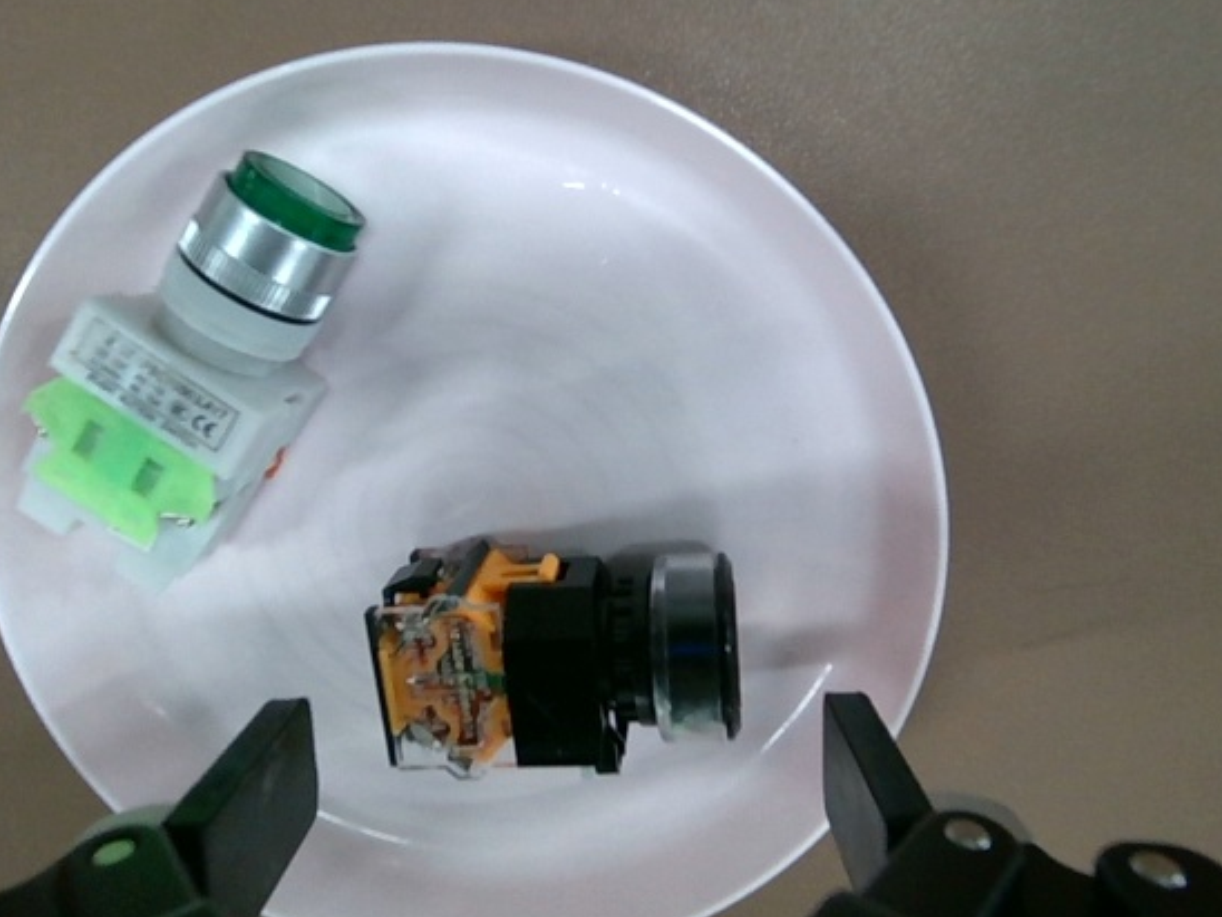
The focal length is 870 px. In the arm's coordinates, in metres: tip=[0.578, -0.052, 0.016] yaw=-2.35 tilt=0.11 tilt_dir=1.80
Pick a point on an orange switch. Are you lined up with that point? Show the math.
Orange switch: pixel (554, 654)
Going straight down, the gripper lands at: (567, 710)
Error right in the image ≈ -0.002 m
Error up in the image ≈ 0.015 m
Image right, in the arm's axes = (cos(yaw), sin(yaw)) = (cos(-2.35), sin(-2.35)) = (-0.703, -0.711)
Image up, in the arm's axes = (-sin(yaw), cos(yaw)) = (0.711, -0.703)
Move = error right × image right + error up × image up = -0.002 × (-0.703, -0.711) + 0.015 × (0.711, -0.703) = (0.012, -0.009) m
Target = tip + move = (0.578, -0.052) + (0.012, -0.009) = (0.590, -0.061) m
Distance to move = √(0.012² + (-0.009)²) = 0.015 m
Lined up (within 0.02 m)? 0.015 < 0.02, so yes
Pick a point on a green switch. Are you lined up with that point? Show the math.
Green switch: pixel (183, 393)
Going straight down, the gripper lands at: (567, 710)
Error right in the image ≈ -0.064 m
Error up in the image ≈ 0.063 m
Image right, in the arm's axes = (cos(yaw), sin(yaw)) = (cos(-2.35), sin(-2.35)) = (-0.703, -0.711)
Image up, in the arm's axes = (-sin(yaw), cos(yaw)) = (0.711, -0.703)
Move = error right × image right + error up × image up = -0.064 × (-0.703, -0.711) + 0.063 × (0.711, -0.703) = (0.090, 0.001) m
Target = tip + move = (0.578, -0.052) + (0.090, 0.001) = (0.668, -0.051) m
Distance to move = √(0.090² + 0.001²) = 0.090 m
Lined up (within 0.02 m)? 0.090 ≥ 0.02, so no
